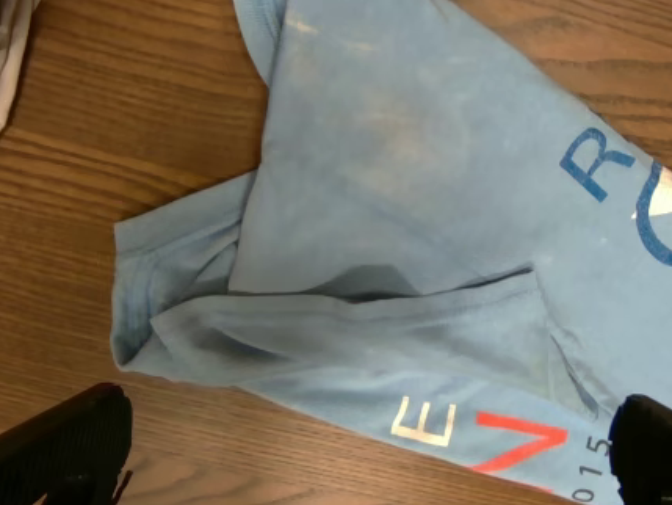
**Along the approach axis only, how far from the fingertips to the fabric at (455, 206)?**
The remaining forward travel before the fingers are even with the fabric at (455, 206) is 17.1 centimetres.

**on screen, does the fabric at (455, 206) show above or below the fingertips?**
The fabric at (455, 206) appears above the fingertips in the image.

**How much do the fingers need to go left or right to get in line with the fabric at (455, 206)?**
I need to move sideways to line up with the fabric at (455, 206), and the move is 4.2 centimetres to the right.

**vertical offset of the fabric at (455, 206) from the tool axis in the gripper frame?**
The up/down move of the end effector in its own frame that lines it up with the fabric at (455, 206) is 3.1 centimetres down.

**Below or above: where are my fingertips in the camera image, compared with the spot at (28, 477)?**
The fingertips appear above the spot at (28, 477) in the camera image.

